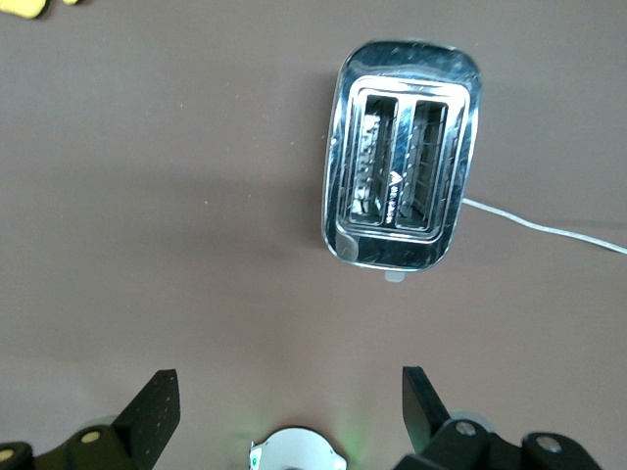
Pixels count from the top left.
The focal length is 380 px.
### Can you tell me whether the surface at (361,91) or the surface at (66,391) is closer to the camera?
That would be the surface at (361,91).

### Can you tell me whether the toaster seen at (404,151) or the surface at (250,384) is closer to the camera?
That would be the toaster seen at (404,151).

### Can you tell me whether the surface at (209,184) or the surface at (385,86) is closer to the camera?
That would be the surface at (385,86).

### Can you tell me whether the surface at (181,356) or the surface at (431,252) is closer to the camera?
That would be the surface at (431,252).

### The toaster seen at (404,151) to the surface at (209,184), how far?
Somewhere around 340 mm.

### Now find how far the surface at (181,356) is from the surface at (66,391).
Estimated: 263 mm.

